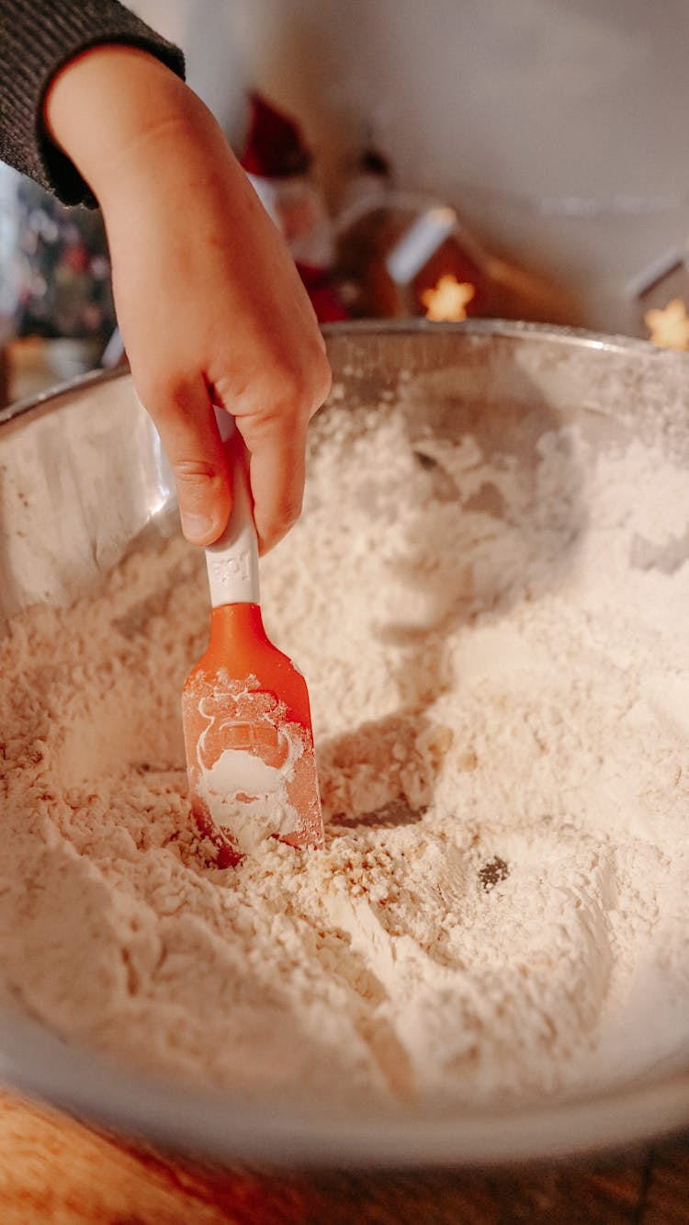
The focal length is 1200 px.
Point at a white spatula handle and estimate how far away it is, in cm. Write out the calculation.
Location: (238, 530)
Edge pixels: (228, 413), (235, 602)
Span in the image = √((235 - 228)² + (602 - 413)²) = 189 px
True span ≈ 6.3 cm
Depth = focal length × true span / span in the image = 1200 × 6.3 / 189 = 40.0 cm
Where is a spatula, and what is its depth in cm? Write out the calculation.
Location: (245, 703)
Edge pixels: (220, 409), (256, 846)
Span in the image = √((256 - 220)² + (846 - 409)²) = 438 px
True span ≈ 14.4 cm
Depth = focal length × true span / span in the image = 1200 × 14.4 / 438 = 39.5 cm
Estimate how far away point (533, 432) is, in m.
0.51
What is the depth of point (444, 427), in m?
0.52
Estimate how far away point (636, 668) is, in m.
0.47
